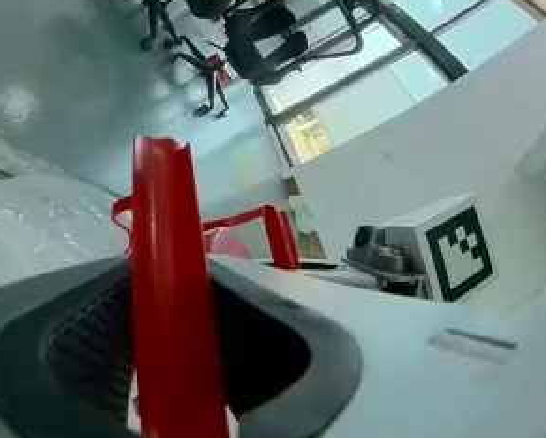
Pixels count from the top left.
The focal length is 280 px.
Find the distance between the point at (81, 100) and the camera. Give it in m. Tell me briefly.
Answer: Approximately 0.61 m.
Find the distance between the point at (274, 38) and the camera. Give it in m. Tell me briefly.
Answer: Approximately 1.35 m.
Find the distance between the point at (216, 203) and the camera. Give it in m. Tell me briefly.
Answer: Approximately 1.33 m.
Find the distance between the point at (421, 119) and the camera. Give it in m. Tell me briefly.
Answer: Approximately 3.19 m.
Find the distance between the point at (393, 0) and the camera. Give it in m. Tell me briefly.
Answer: Approximately 3.77 m.
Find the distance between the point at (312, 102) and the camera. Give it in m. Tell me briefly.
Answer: Approximately 4.03 m.
